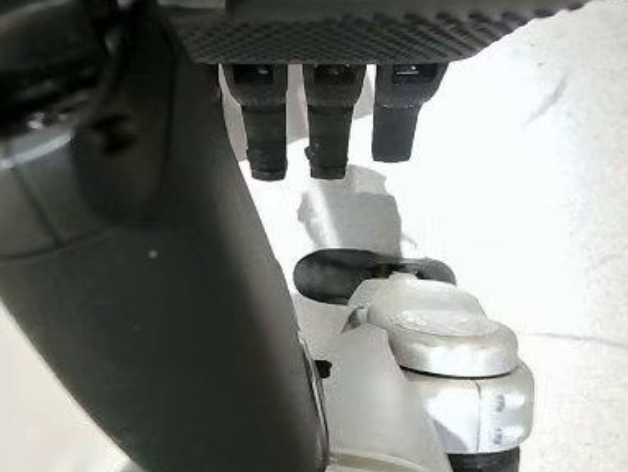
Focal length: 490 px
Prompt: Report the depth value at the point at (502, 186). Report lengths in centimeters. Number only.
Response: 63.4

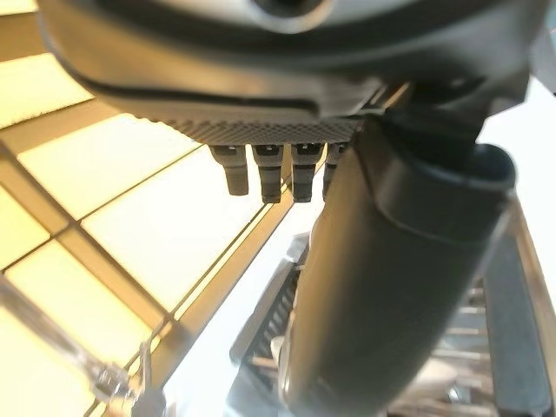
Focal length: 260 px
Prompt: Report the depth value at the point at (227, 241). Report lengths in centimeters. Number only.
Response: 68.7

